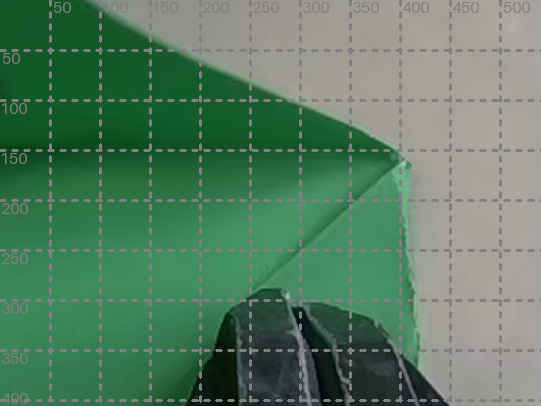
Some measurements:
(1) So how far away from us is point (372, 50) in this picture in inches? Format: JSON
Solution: {"result_in": 6}
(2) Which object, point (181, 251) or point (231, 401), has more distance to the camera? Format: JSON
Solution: {"result": "point (181, 251)"}
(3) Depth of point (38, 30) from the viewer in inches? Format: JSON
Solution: {"result_in": 4}
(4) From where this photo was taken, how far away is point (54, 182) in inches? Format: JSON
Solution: {"result_in": 5}
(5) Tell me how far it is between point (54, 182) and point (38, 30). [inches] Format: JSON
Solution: {"result_in": 1}
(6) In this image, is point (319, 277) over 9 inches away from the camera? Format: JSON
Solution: {"result": false}
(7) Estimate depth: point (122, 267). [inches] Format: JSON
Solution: {"result_in": 4}
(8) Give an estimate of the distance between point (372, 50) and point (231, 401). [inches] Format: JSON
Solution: {"result_in": 4}
